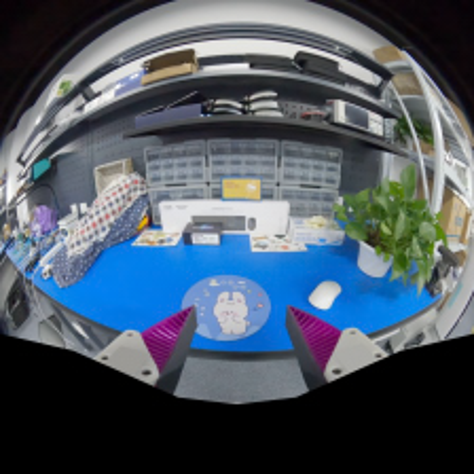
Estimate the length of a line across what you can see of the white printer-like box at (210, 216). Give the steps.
True size ~ 52.8 cm
Opposite edges: (161, 215), (288, 219)
Size in the image = sqrt((288 - 161)**2 + (219 - 215)**2) = 127 px
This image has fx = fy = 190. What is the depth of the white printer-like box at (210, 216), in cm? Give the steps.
Distance from the camera = focal length * true size / size in the image = 190 * 52.8 / 127 = 79.0 cm
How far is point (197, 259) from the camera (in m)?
0.602
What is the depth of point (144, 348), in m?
0.082
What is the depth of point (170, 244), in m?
0.690
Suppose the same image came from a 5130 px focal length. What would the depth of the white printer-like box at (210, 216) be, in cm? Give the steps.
Distance from the camera = focal length * true size / size in the image = 5130 * 52.8 / 127 = 2132.8 cm
